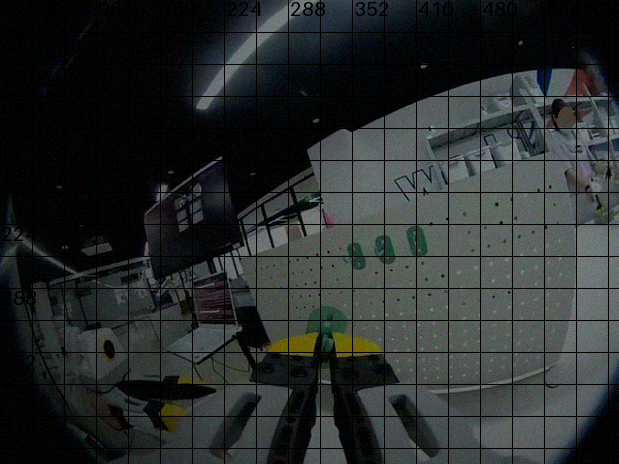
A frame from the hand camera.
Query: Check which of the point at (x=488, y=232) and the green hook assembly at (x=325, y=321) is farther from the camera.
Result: The point at (x=488, y=232), it's more distant.
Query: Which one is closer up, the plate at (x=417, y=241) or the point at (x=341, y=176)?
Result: Going with the plate at (x=417, y=241).
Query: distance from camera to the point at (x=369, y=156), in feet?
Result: Somewhere near 8.9 feet.
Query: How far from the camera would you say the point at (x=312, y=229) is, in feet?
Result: I'd say 13.4 feet.
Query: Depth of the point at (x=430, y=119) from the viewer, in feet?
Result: 7.0 feet from the camera.
